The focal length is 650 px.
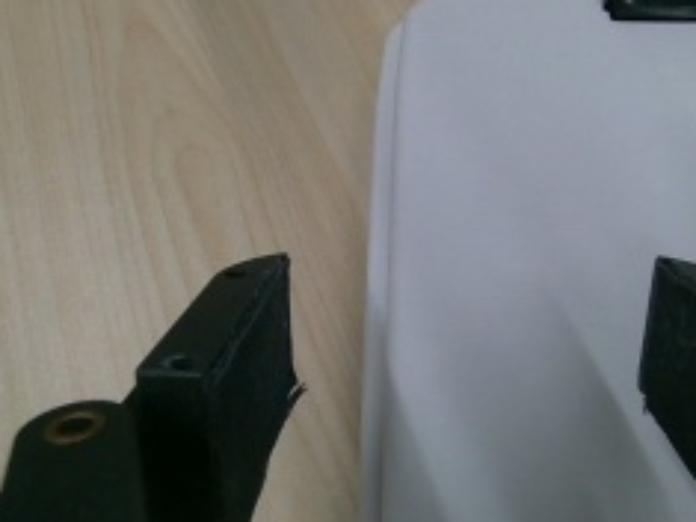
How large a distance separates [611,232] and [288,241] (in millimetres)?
79

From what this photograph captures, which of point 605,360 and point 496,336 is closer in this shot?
point 605,360

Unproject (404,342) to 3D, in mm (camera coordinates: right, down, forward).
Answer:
(11, 16, 123)

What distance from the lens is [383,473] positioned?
4.56 inches

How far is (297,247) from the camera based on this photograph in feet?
0.541

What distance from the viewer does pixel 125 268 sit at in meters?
0.166

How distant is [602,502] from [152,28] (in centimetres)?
18.0

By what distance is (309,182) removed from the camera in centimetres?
17.3

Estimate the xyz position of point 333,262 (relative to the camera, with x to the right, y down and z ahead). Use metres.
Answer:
(-0.003, 0.000, 0.162)

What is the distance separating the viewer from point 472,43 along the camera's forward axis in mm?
152

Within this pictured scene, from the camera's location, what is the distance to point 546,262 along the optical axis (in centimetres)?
12.7

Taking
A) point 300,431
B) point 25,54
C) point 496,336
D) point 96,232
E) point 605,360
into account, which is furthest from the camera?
point 25,54

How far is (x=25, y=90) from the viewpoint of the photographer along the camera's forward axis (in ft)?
0.636

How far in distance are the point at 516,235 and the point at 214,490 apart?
3.21 inches

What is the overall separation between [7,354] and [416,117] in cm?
11.1

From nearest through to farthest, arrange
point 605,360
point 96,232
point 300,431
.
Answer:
1. point 605,360
2. point 300,431
3. point 96,232

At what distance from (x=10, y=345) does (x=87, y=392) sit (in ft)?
0.078

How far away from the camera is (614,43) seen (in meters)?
0.148

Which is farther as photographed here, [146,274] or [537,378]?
[146,274]

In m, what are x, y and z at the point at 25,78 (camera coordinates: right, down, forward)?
(-0.094, -0.053, 0.196)

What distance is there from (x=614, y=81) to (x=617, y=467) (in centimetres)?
9.1

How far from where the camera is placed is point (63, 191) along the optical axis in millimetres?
178
